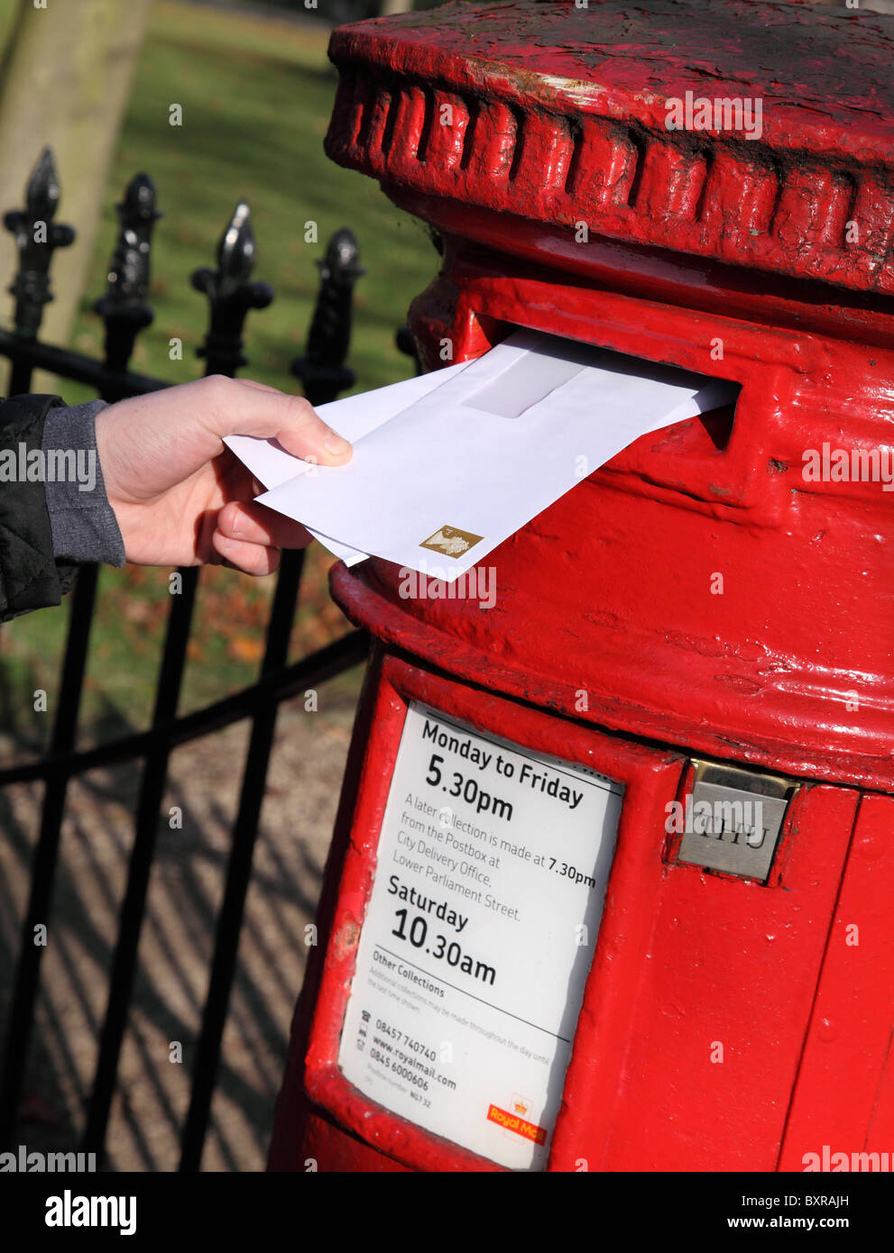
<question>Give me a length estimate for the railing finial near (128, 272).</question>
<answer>In the real world, the longest dimension of the railing finial near (128, 272) is about 12.6 cm.</answer>
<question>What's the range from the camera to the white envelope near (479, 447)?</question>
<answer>The estimated depth of the white envelope near (479, 447) from the camera is 87.2 cm.</answer>
